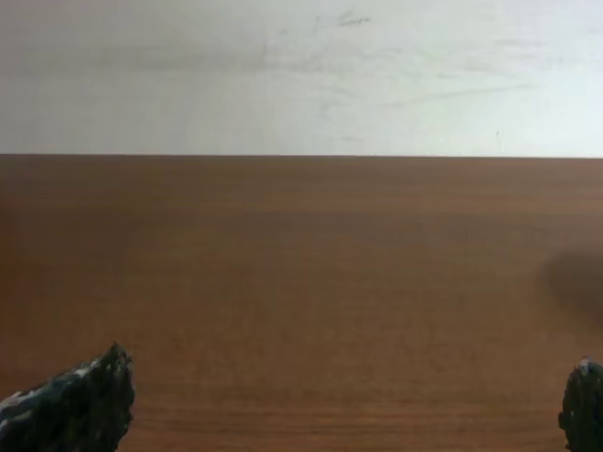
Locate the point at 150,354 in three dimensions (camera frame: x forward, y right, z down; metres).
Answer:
(0.345, -0.105, 0.091)

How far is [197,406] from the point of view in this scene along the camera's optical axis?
11.87 inches

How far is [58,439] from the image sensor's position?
0.256 feet

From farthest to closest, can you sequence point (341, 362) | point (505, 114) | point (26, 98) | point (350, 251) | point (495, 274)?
point (26, 98) → point (505, 114) → point (350, 251) → point (495, 274) → point (341, 362)

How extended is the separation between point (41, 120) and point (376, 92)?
1.501 feet

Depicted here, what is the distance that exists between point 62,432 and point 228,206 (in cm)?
45.5

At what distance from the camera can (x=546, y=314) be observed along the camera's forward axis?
13.33 inches

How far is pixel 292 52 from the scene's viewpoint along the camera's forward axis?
568 mm

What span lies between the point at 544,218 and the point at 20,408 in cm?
48.1

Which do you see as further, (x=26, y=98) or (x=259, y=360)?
(x=26, y=98)

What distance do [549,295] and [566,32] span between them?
1.086 ft

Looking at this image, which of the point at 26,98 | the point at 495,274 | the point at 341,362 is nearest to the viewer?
the point at 341,362

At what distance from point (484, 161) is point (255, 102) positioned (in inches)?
12.04

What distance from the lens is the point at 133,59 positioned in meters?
0.608

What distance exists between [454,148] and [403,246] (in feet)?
0.748

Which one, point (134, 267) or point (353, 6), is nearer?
point (134, 267)

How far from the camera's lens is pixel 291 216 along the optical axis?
0.499 metres

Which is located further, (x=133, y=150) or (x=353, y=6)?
(x=133, y=150)

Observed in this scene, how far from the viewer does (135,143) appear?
26.38 inches

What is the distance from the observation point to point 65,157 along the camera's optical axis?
2.247 feet

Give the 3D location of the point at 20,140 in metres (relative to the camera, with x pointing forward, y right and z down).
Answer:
(0.698, -0.390, -0.121)

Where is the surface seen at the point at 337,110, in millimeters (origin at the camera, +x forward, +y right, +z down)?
(595, 47, -148)

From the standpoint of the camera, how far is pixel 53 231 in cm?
50.9
